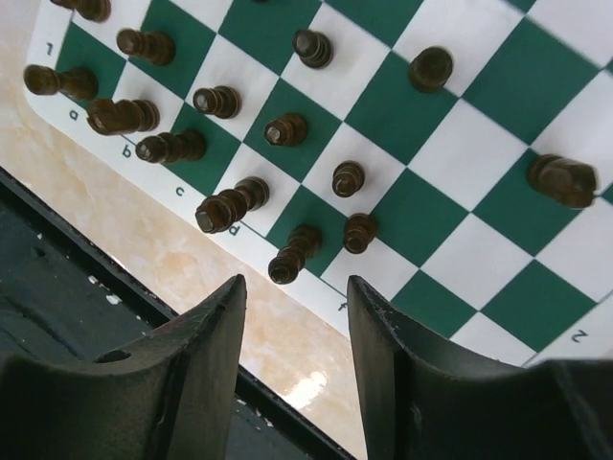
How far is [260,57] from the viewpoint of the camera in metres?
0.178

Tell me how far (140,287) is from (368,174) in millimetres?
162

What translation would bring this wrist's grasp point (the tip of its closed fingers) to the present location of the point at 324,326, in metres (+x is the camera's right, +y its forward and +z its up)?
(0.014, 0.066, -0.033)

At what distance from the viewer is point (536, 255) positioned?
6.90 inches

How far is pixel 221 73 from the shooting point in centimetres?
18.4

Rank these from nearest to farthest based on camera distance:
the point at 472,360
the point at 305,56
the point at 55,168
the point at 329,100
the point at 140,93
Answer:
the point at 472,360, the point at 305,56, the point at 329,100, the point at 140,93, the point at 55,168

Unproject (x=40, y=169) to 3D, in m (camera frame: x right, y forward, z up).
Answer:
(-0.164, 0.228, 0.039)

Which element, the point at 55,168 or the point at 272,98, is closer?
the point at 272,98

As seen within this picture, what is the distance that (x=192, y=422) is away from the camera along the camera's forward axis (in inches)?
2.93

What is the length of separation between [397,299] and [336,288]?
3.3 centimetres

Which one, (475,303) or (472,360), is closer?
(472,360)

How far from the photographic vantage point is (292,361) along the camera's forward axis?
22.7 centimetres

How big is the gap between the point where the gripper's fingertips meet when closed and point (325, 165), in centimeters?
6.6

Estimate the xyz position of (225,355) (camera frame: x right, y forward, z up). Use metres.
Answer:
(-0.023, 0.106, -0.034)

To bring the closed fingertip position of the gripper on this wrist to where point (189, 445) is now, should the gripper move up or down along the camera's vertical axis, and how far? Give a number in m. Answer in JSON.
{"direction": "down", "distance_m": 0.022}

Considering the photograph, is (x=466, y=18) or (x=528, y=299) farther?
(x=528, y=299)

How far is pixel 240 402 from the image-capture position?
0.245m

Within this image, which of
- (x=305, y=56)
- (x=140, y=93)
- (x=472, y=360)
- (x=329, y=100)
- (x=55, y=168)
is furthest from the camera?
(x=55, y=168)

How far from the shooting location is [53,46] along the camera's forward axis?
7.89 inches

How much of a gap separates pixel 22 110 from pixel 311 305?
20.4cm

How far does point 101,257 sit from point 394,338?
217 millimetres

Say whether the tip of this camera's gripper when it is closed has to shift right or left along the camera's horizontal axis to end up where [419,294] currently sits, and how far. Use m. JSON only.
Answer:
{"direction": "right", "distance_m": 0.062}

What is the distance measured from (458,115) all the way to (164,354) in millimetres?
152

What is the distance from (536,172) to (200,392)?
15.5 cm

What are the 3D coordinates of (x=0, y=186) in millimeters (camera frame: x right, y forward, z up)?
(-200, 243, 31)

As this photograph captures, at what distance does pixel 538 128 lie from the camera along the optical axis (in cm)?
15.9

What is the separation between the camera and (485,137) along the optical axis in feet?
0.543
